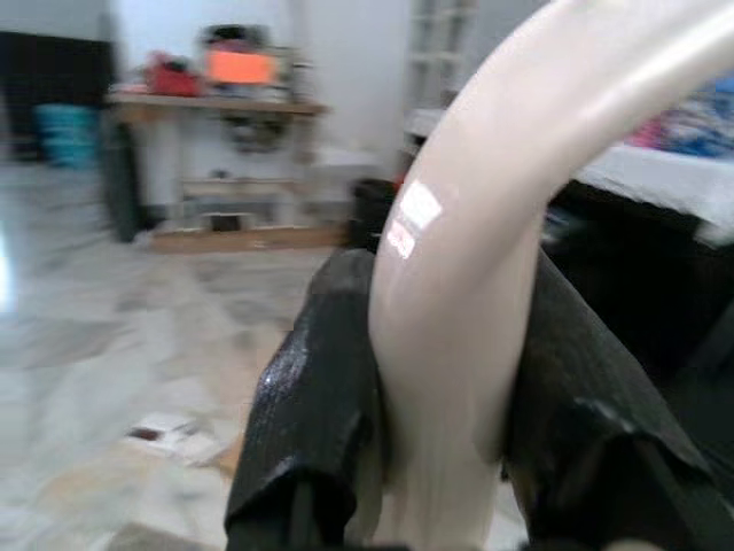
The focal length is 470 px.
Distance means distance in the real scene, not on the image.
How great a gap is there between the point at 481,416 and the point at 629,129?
0.04m

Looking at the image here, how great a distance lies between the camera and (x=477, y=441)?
0.216ft

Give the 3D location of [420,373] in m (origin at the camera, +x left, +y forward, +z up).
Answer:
(-0.007, 0.061, -0.014)

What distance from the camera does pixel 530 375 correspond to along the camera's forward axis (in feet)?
0.20

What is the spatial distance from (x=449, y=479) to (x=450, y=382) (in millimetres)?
19

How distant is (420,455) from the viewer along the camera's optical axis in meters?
0.07

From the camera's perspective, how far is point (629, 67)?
0.06 meters

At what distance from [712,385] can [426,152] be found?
1.00 metres

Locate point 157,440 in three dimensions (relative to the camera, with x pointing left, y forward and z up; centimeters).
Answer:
(48.5, 104.5, -39.8)

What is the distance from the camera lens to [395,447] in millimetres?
68

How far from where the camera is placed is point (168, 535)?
0.87 metres

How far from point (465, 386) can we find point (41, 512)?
115.9 cm

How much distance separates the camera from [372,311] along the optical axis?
63 mm

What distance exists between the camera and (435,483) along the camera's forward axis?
0.229ft

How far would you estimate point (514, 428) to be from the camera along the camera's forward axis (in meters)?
0.06

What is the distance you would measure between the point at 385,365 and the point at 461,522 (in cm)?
3.5

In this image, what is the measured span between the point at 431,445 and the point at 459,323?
0.02 m

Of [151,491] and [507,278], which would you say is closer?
[507,278]

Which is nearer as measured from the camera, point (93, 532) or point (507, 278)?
point (507, 278)

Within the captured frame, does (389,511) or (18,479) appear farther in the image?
(18,479)

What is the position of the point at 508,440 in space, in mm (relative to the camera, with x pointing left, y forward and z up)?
(-20, 67, -25)
